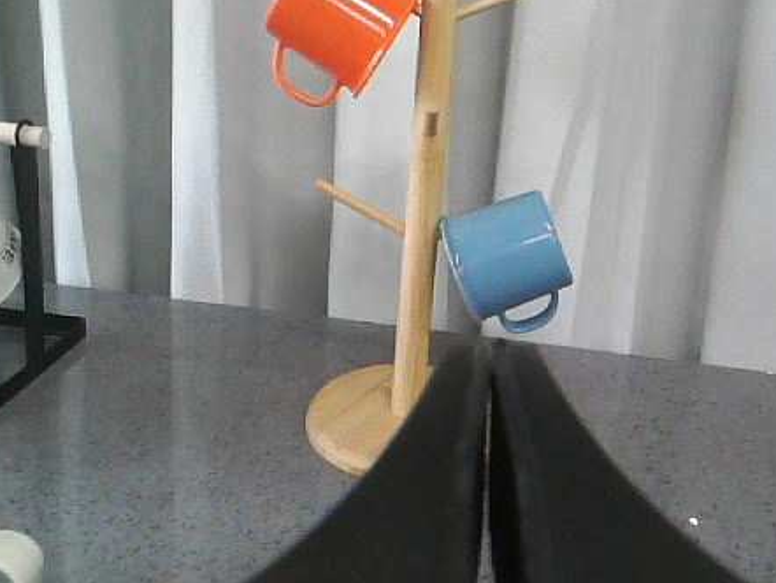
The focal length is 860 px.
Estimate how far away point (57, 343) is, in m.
0.628
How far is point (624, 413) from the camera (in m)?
0.624
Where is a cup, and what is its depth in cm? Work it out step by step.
Pixel: (504, 253)
Edge pixels: (458, 283), (561, 249)
Span in pixels = √((561 − 458)² + (283 − 249)²) = 108 px
True span ≈ 6.7 cm
Distance = focal length × true span ÷ span in pixels = 860 × 6.7 ÷ 108 = 53.4 cm
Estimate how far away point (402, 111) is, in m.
0.679
